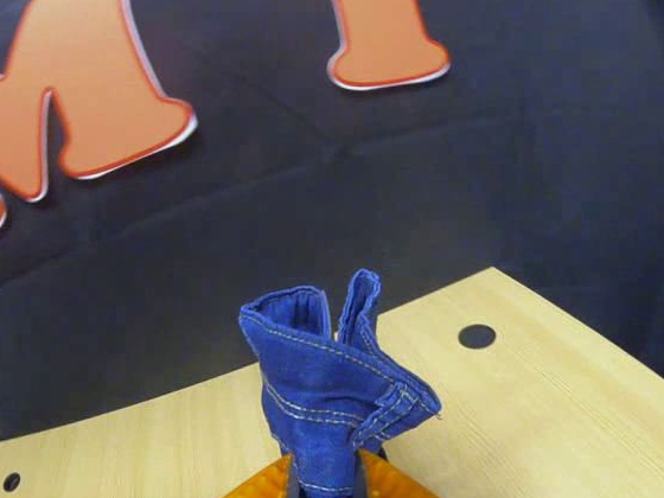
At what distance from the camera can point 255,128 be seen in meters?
0.320

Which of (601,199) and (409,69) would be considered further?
(601,199)

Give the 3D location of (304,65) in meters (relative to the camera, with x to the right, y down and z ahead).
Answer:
(-0.023, -0.191, 0.311)

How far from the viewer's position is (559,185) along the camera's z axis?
17.03 inches

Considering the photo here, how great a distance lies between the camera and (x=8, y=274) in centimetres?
28.1

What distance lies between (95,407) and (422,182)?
47.3 cm

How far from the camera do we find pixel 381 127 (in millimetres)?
355

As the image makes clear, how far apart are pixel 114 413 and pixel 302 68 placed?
0.452m

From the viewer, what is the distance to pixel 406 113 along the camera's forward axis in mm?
357

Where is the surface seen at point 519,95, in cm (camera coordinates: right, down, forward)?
(22.2, -21.5, 38.1)

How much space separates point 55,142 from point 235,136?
0.546ft

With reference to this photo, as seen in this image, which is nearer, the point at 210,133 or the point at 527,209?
the point at 210,133

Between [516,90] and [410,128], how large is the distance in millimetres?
159

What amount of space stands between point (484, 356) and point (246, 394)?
23.1 centimetres

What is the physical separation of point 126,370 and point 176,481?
0.164m

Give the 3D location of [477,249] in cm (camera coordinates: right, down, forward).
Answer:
(17.3, -0.3, 43.2)

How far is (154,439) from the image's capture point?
0.291m

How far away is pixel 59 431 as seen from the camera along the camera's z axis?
322 millimetres

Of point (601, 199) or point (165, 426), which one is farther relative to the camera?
point (601, 199)

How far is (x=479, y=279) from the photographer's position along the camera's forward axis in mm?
432

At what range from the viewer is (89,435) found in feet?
1.006
